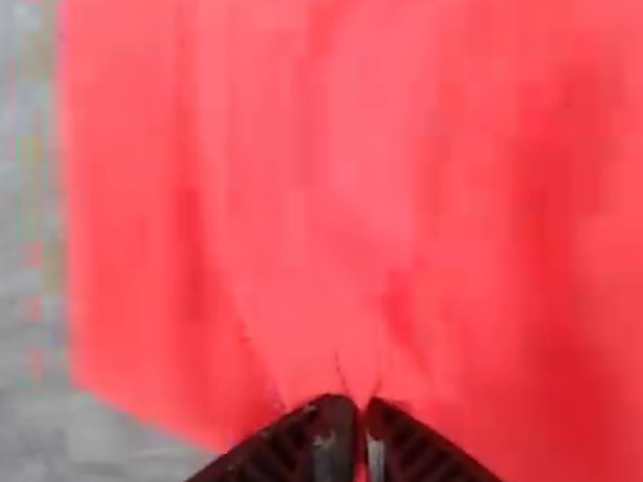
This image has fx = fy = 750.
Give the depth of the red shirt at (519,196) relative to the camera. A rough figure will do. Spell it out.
one hundred twenty-two millimetres

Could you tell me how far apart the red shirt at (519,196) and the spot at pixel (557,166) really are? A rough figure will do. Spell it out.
eight millimetres

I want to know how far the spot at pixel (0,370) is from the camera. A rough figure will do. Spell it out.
one hundred twenty-two millimetres

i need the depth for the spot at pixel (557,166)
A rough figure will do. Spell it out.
one hundred twenty-two millimetres

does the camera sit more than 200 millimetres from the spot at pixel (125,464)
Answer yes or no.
no

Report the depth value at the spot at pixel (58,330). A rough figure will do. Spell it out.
one hundred twenty-one millimetres

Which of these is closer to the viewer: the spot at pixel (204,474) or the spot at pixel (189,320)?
the spot at pixel (204,474)

